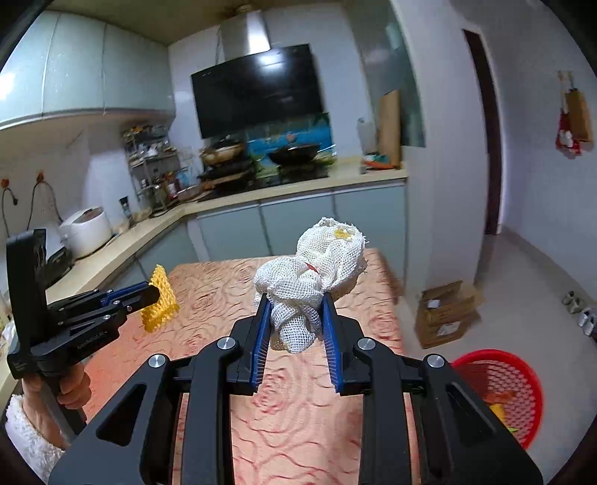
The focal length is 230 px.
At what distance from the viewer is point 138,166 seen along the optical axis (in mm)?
1165

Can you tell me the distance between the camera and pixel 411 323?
110.4cm

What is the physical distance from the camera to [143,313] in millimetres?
183

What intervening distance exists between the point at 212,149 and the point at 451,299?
57.20 inches

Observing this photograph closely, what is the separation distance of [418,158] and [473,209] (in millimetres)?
336

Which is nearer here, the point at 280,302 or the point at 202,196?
the point at 280,302

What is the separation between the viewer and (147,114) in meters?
1.07

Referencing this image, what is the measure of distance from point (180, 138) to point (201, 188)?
1.523 ft

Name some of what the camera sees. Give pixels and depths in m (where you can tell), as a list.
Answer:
- red basket [511,388]
- table [298,428]: 0.220 m

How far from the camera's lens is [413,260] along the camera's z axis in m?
1.10

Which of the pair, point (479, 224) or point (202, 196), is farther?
point (202, 196)

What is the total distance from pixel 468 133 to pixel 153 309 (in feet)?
3.54

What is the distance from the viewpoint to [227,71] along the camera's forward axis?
115.4 centimetres

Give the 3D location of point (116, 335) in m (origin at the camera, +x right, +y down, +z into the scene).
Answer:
(-0.139, 0.069, 0.126)

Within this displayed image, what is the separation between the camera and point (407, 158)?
943 millimetres

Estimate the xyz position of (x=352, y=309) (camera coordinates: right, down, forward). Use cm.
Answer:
(10.4, 11.9, 40.9)

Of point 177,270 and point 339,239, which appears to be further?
point 177,270

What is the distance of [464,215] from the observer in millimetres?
798
